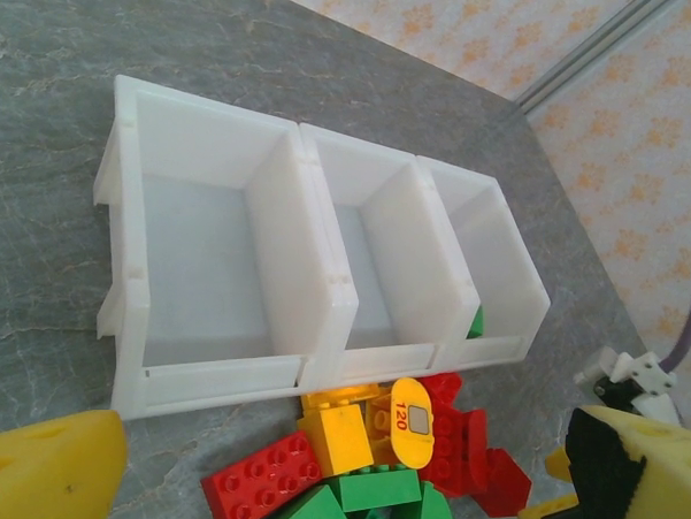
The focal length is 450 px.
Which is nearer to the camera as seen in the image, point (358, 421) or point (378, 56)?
point (358, 421)

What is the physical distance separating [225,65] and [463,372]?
0.37 meters

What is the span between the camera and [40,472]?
0.07 metres

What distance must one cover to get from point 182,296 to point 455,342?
0.21m

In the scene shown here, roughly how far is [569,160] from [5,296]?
0.89 meters

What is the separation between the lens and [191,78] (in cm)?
39.5

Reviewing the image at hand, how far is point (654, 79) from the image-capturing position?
2.471ft

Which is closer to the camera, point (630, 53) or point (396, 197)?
point (396, 197)

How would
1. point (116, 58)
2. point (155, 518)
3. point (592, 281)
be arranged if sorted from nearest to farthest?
point (155, 518), point (116, 58), point (592, 281)

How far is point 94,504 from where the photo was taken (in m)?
0.09

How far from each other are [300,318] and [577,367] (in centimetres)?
41.8

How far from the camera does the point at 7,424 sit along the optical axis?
0.700ft

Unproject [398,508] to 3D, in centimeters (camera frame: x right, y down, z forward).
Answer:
(3.6, 16.9, 30.6)

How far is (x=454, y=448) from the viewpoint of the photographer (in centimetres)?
33.9

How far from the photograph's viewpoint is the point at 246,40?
46.8cm

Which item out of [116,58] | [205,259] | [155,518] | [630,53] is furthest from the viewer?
[630,53]

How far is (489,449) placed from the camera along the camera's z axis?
14.33 inches

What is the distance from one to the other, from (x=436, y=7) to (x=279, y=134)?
1.584ft

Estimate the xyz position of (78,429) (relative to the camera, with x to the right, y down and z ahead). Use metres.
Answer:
(-0.049, 0.031, 0.081)

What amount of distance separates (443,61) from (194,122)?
59.7cm

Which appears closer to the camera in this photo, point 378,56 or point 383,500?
point 383,500

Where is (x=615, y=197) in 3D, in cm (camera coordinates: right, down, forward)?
(47.1, -10.8, 79.2)

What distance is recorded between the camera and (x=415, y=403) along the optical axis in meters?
0.33
